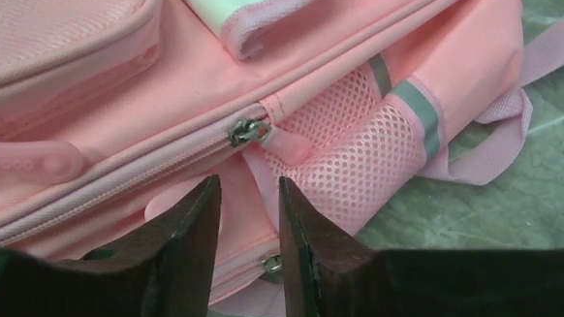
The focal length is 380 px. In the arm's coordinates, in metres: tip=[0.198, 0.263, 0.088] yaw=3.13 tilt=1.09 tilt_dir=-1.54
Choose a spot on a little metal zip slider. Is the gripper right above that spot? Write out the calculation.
Little metal zip slider: pixel (291, 146)
Where the gripper would land: (253, 190)
Error right in the image: about 0.017 m
Error up in the image: about 0.018 m
Image right, in the arm's axes = (cos(yaw), sin(yaw)) = (cos(3.13), sin(3.13)) = (-1.000, 0.012)
Image up, in the arm's axes = (-sin(yaw), cos(yaw)) = (-0.012, -1.000)
Move = error right * image right + error up * image up = 0.017 * (-1.000, 0.012) + 0.018 * (-0.012, -1.000) = (-0.017, -0.018) m
Goal = tip + move = (0.198, 0.263) + (-0.017, -0.018) = (0.181, 0.245) m
Length of the move = sqrt((-0.017)^2 + (-0.018)^2) = 0.025 m
Lined up (within 0.02 m)? 0.025 >= 0.02, so no
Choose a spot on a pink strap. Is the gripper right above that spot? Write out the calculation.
Pink strap: pixel (498, 151)
Where the gripper would land: (253, 190)
Error right in the image: about 0.139 m
Error up in the image: about 0.028 m
Image right, in the arm's axes = (cos(yaw), sin(yaw)) = (cos(3.13), sin(3.13)) = (-1.000, 0.012)
Image up, in the arm's axes = (-sin(yaw), cos(yaw)) = (-0.012, -1.000)
Move = error right * image right + error up * image up = 0.139 * (-1.000, 0.012) + 0.028 * (-0.012, -1.000) = (-0.139, -0.026) m
Goal = tip + move = (0.198, 0.263) + (-0.139, -0.026) = (0.059, 0.237) m
Length of the move = sqrt((-0.139)^2 + (-0.026)^2) = 0.141 m
Lined up (within 0.02 m)? 0.141 >= 0.02, so no
